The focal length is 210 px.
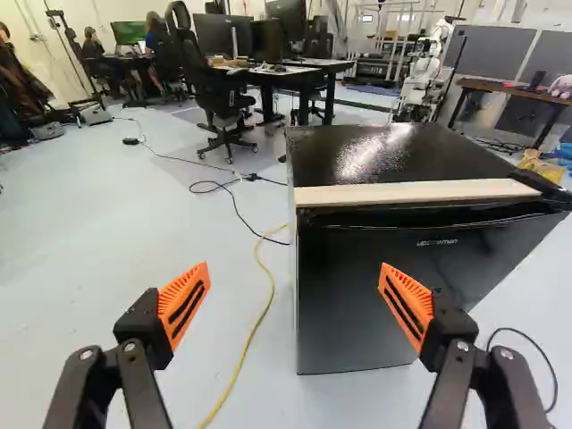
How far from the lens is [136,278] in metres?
1.135

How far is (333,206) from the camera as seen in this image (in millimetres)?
327

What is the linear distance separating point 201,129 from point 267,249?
2549 millimetres

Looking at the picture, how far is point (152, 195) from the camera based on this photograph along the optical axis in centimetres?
174.8

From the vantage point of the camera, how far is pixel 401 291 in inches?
5.66

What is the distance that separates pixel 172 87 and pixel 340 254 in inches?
206.79

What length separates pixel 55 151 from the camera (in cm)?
252.2

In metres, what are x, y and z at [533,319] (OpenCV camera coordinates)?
(1.125, 0.462, 0.968)

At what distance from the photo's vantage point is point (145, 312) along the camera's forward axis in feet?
0.382

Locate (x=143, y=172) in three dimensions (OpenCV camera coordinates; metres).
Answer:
(-1.449, -0.468, 2.039)

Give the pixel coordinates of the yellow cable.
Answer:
(270, 277)

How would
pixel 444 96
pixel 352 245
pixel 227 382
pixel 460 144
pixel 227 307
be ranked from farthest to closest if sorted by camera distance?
pixel 444 96 > pixel 227 307 > pixel 227 382 > pixel 460 144 > pixel 352 245

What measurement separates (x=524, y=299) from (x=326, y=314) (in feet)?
4.043

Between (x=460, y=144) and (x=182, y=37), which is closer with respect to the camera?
(x=460, y=144)

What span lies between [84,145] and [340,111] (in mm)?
3712

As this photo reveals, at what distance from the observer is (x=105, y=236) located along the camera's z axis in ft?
4.541

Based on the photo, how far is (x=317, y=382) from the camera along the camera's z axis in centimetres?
78.6

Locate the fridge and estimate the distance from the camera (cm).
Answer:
[352,290], 43.3 cm

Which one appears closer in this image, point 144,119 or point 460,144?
point 460,144
